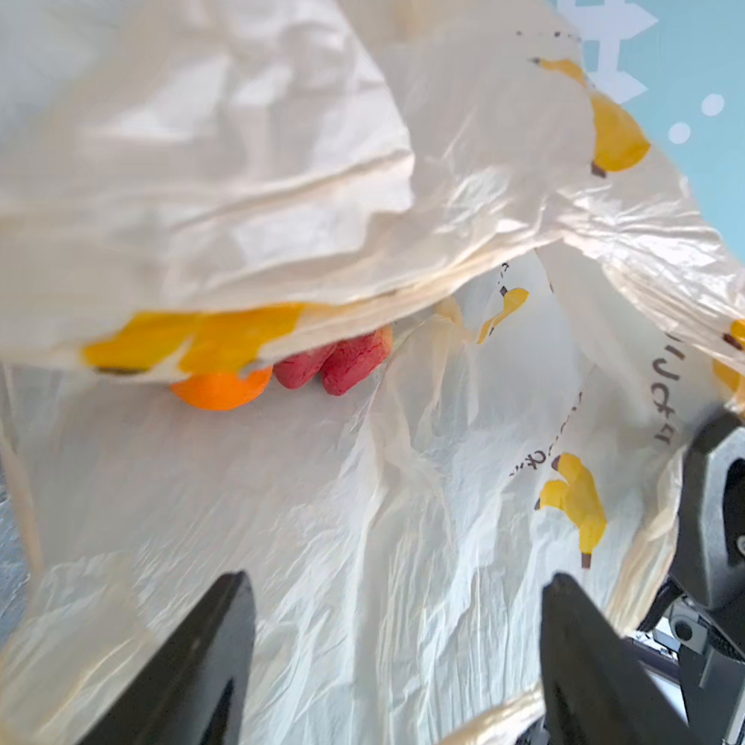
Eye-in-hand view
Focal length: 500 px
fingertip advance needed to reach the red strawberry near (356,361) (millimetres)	237
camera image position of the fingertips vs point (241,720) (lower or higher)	higher
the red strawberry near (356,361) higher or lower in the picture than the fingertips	higher
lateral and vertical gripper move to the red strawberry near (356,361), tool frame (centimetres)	left 2, then down 9
